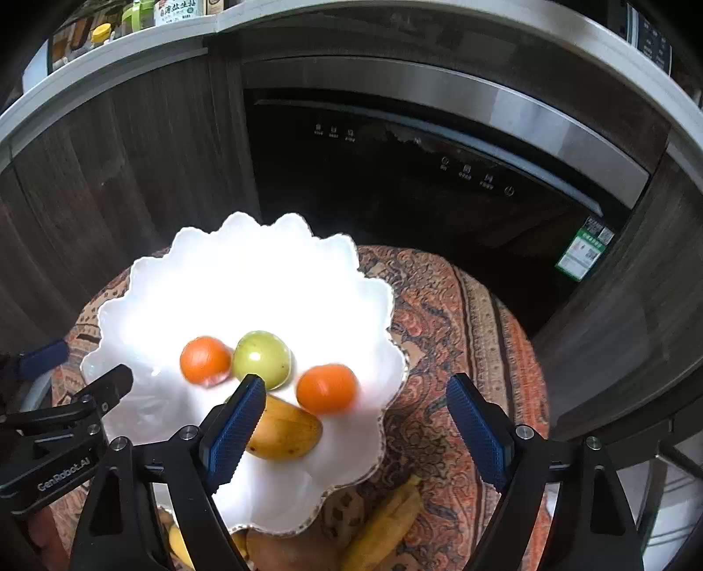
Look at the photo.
Depth of the surface at (182, 256) minus depth of the surface at (225, 349)? -> 44 millimetres
Does the surface at (324, 462) or the surface at (403, 407) sit farther from the camera? -> the surface at (403, 407)
farther from camera: the surface at (158, 173) or the surface at (467, 369)? -> the surface at (158, 173)
Please tell me the depth of the surface at (522, 399) as seen from the camera. -> 220 millimetres
Straight-line distance, the surface at (182, 256) to the surface at (225, 349)? -> 125 millimetres
distance the surface at (403, 407) and the surface at (324, 462) -> 85 millimetres
